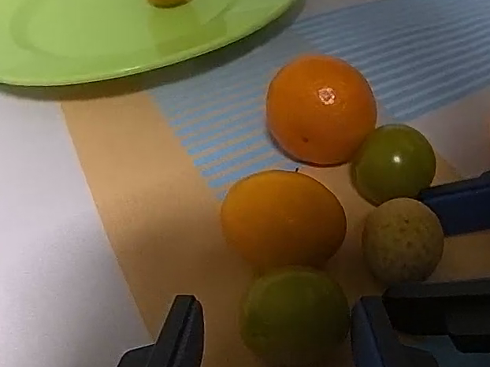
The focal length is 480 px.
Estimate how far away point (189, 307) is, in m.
0.109
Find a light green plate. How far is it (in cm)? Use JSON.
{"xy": [74, 19], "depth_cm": 26.3}
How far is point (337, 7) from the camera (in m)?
0.271
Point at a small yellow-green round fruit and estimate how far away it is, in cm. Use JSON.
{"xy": [402, 239], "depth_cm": 13.3}
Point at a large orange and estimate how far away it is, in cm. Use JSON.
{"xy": [319, 104], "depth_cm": 15.8}
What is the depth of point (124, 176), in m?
0.180
